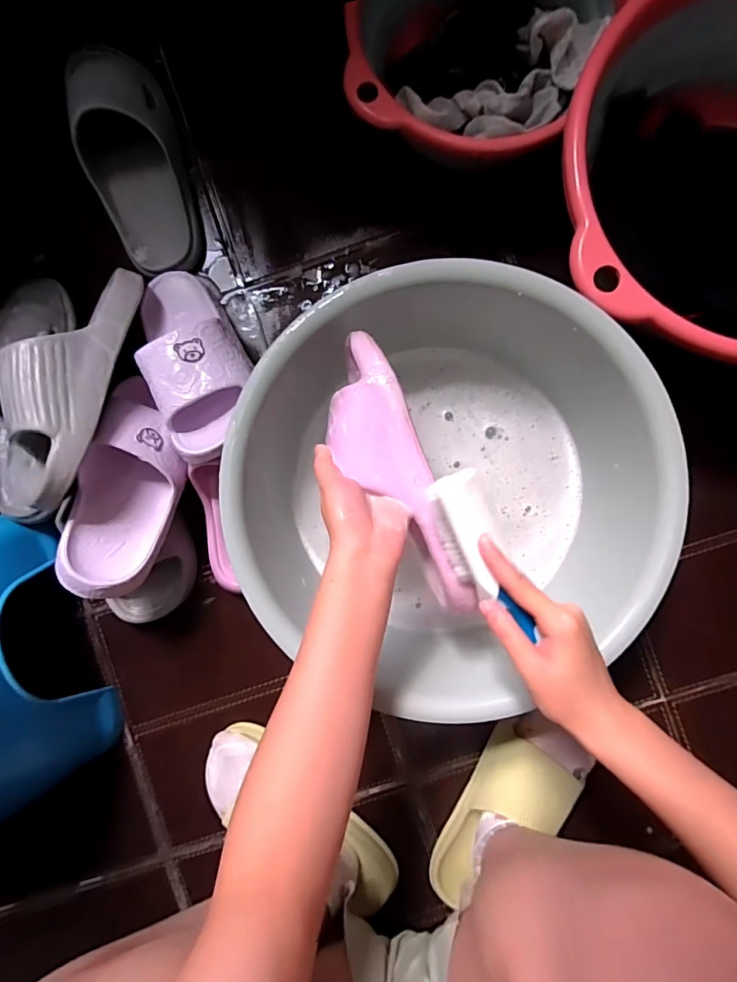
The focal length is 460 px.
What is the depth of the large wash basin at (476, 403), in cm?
45.5
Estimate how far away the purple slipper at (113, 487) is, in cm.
46.8
